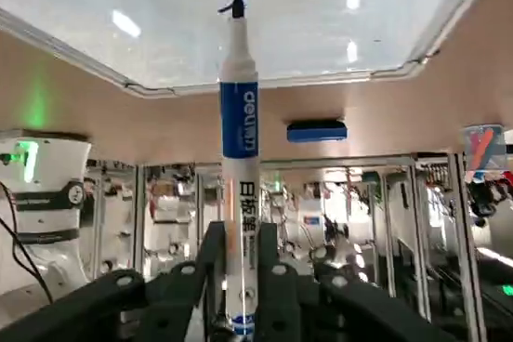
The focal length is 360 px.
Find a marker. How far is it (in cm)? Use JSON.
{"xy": [238, 77], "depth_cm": 12.2}
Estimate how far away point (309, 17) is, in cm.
24.4
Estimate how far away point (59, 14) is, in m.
0.229
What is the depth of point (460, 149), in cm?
114.3
